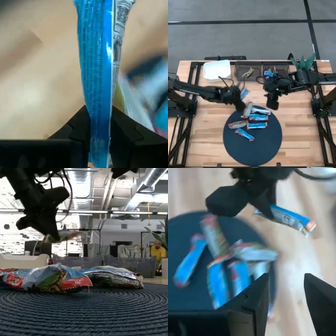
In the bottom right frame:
Q1. How far away from the viewer does the bar at (287, 217) sit, in m?
A1. 0.273

Q2. What is the depth value of point (250, 291), in m?
A2. 0.076

Q3. camera-to-point (313, 232) minus camera-to-point (226, 211), in m?
A3. 0.181

Q4. What's the distance from my viewpoint to point (233, 259), in m?
A4. 0.391

Q5. please estimate depth for point (234, 271)
I need it in m.
A5. 0.377

Q6. the depth at point (325, 259), in m?
A6. 0.375

